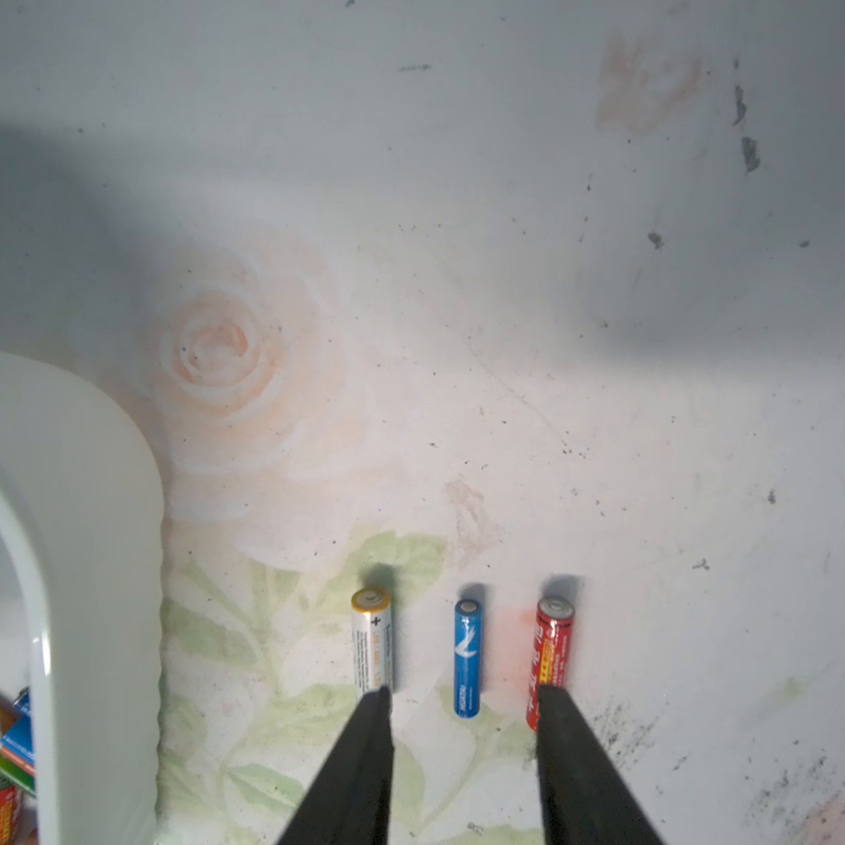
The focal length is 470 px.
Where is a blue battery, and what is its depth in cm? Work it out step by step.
Pixel: (467, 608)
Edges: (466, 717), (469, 599)
Size in pixels = sqrt((469 - 466)**2 + (717 - 599)**2) = 118 px
Real size ~ 4.6 cm
Depth = focal length * real size / size in pixels = 470 * 4.6 / 118 = 18.3 cm
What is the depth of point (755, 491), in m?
0.165
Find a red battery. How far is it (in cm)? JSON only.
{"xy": [555, 611], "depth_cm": 17.2}
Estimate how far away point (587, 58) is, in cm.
13.5
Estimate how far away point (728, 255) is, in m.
0.146
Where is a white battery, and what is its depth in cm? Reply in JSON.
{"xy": [372, 620], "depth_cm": 17.0}
